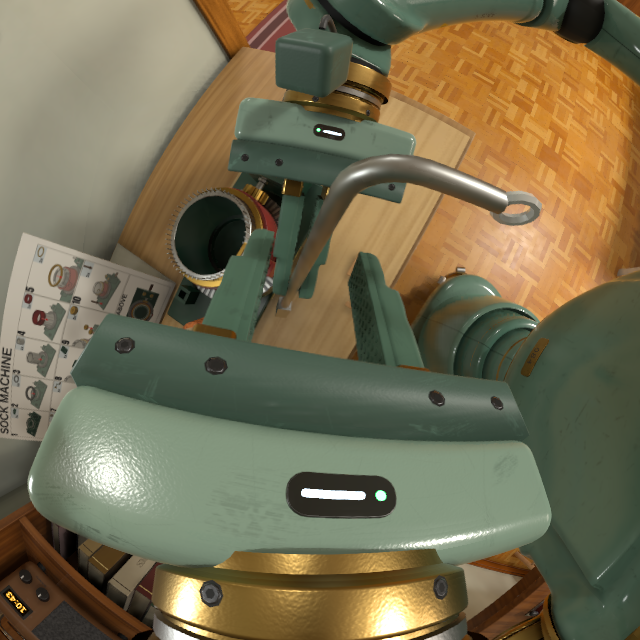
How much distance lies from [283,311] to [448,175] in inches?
9.25

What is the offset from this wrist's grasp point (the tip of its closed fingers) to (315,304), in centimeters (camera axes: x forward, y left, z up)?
(34.5, 0.4, -0.6)

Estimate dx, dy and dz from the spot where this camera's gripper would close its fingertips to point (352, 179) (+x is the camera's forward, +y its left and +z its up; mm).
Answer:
(-65, -13, 11)

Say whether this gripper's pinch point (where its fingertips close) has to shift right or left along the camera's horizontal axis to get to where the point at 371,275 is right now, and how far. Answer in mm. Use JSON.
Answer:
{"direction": "right", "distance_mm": 26}

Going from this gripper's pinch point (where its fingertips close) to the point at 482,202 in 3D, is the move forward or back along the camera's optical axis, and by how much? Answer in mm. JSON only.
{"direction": "back", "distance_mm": 67}

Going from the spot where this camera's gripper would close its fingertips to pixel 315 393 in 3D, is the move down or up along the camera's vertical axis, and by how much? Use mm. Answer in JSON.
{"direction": "down", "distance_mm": 46}

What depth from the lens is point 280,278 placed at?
0.217m

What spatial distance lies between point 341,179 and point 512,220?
0.212 ft

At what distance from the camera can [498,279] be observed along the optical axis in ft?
3.796

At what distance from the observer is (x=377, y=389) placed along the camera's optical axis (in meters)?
0.066

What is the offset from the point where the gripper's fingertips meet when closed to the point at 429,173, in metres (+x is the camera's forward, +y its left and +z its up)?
(-0.073, -0.035, 0.011)

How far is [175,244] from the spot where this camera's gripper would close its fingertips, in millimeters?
285

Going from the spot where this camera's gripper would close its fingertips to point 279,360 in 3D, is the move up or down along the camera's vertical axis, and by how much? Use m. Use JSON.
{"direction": "down", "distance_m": 0.039}

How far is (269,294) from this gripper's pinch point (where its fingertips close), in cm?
35.0

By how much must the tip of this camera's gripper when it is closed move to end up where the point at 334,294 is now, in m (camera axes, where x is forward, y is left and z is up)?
(0.340, -0.027, 0.010)

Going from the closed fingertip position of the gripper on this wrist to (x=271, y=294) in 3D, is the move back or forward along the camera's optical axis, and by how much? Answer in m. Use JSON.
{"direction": "forward", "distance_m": 0.342}

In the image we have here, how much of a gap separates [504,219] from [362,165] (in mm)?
57

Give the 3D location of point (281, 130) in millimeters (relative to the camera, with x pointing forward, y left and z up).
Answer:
(153, 22, 110)

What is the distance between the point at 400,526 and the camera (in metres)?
0.042

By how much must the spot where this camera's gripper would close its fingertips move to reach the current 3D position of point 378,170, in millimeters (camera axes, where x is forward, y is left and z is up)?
(-70, -20, 12)
